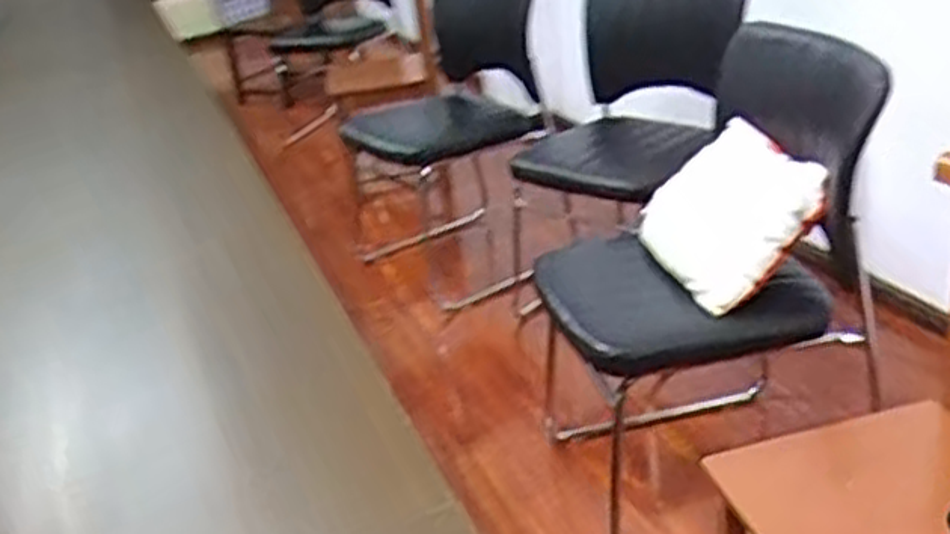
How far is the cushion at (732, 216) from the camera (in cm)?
160.5
